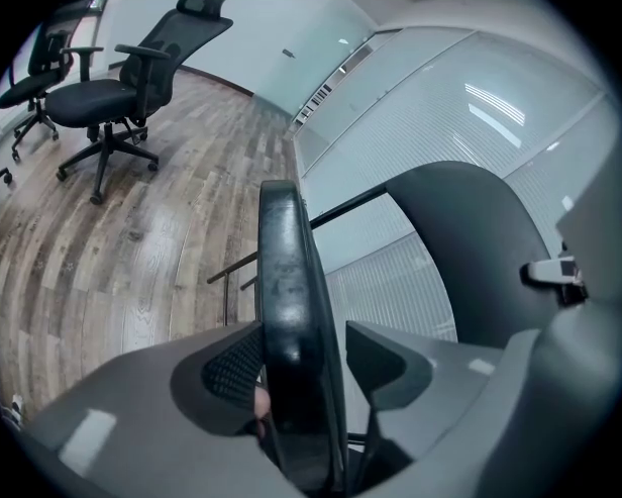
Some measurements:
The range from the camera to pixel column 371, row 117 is 91.4 centimeters.
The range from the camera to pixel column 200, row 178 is 79.9 centimeters.
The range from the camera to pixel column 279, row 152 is 157.2 centimeters.
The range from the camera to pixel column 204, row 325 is 53.5 centimeters.
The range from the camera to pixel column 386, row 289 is 66.2 centimeters.
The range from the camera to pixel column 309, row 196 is 135.9 centimeters.
